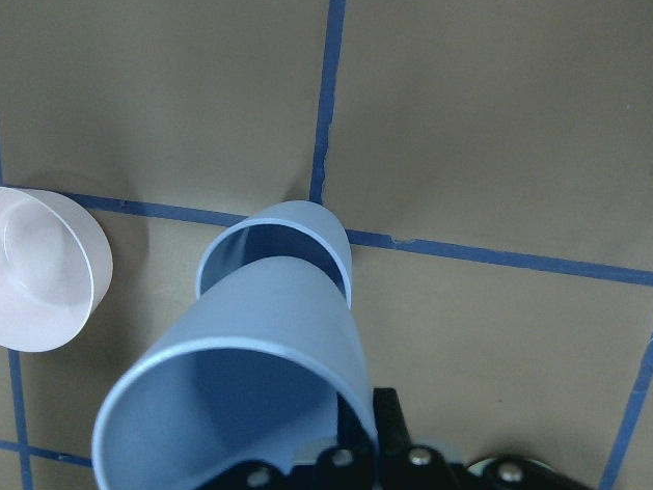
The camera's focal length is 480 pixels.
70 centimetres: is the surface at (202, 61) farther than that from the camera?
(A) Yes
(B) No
B

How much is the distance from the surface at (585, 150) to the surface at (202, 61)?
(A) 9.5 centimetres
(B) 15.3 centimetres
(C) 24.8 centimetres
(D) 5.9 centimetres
C

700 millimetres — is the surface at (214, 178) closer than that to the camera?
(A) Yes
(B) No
A

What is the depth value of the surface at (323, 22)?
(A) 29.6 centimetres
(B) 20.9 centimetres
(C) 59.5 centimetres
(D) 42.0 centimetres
A

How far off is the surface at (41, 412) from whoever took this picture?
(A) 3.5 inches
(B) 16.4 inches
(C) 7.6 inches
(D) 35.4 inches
B

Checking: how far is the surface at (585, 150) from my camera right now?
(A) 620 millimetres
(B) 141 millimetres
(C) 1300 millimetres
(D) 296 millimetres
D

